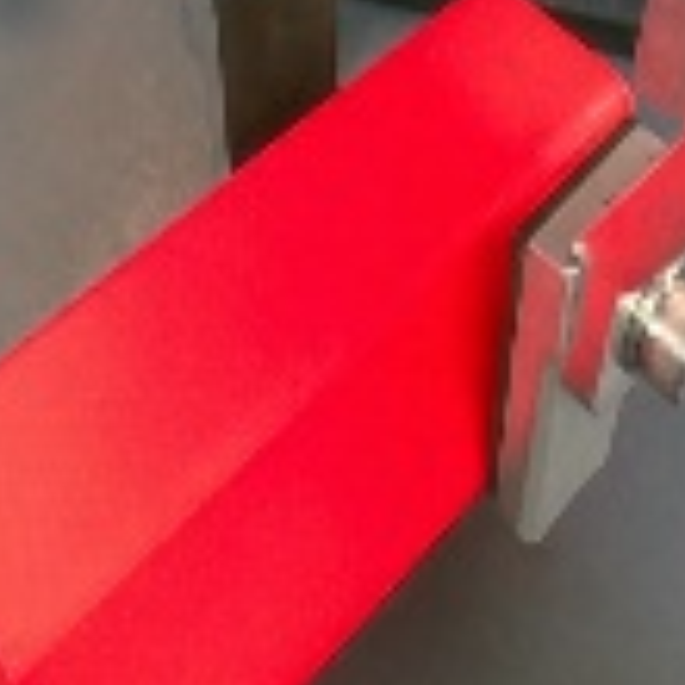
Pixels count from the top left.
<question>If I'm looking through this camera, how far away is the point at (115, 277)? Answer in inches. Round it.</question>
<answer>The point at (115, 277) sits about 5 inches away.</answer>
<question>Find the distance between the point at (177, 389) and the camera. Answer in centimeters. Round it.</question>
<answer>11 centimeters or so.</answer>
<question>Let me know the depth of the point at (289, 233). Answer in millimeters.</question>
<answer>Maybe 127 millimeters.</answer>
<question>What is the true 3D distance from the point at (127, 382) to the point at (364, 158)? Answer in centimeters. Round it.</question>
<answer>About 4 centimeters.</answer>
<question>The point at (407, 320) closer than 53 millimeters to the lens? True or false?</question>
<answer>False</answer>
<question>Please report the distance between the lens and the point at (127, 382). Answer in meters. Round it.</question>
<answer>0.11 meters or so.</answer>
